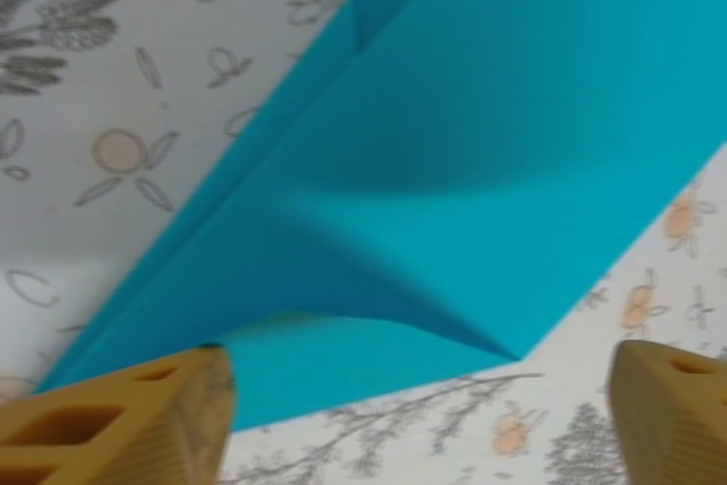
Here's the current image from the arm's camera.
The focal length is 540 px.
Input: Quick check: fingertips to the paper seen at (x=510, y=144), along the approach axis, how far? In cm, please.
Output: 5.7cm
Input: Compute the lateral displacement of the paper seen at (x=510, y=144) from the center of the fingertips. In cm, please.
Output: Right 2.3cm
